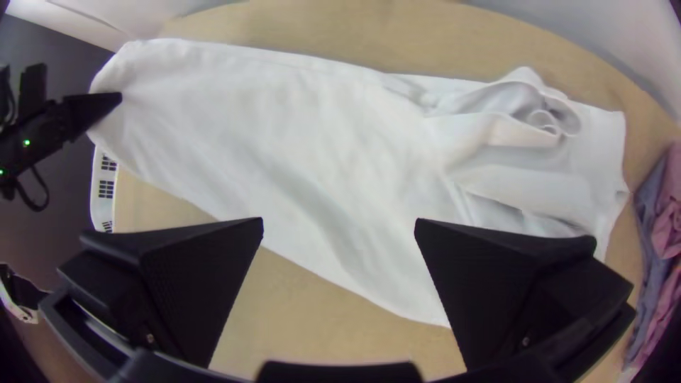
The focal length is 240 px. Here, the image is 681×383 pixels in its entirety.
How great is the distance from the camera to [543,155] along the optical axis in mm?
162

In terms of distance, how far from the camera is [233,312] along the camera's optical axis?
0.861 ft

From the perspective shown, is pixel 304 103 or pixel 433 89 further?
pixel 304 103

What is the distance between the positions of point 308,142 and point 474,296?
206 millimetres

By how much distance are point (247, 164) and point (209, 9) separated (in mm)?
356

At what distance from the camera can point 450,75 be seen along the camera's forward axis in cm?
20.0

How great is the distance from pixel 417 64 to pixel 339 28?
0.331ft

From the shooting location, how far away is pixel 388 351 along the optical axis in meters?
0.190

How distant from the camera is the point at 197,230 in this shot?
0.065m

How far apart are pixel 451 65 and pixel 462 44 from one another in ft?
0.094

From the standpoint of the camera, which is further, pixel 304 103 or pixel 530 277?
pixel 304 103

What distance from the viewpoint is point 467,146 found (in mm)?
186

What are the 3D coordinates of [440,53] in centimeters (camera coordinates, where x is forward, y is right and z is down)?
(20.5, 9.6, -10.6)

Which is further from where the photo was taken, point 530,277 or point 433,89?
point 433,89

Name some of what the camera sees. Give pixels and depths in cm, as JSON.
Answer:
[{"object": "shirt", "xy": [284, 149], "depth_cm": 25.0}]

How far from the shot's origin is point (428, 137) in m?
0.203

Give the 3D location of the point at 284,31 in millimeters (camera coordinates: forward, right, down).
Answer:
(275, -73, -169)

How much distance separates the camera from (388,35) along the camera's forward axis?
22.6cm
